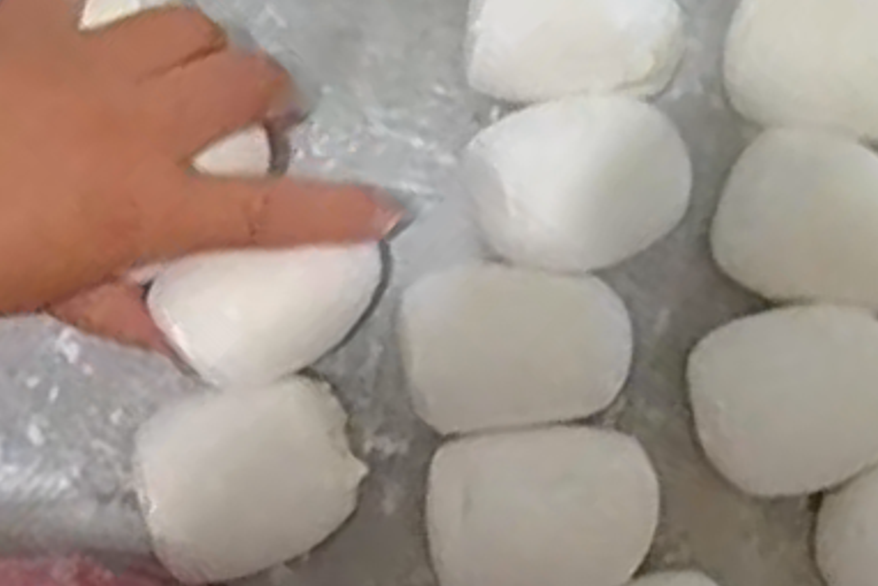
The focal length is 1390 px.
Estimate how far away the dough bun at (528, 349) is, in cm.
41.7
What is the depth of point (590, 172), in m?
0.397
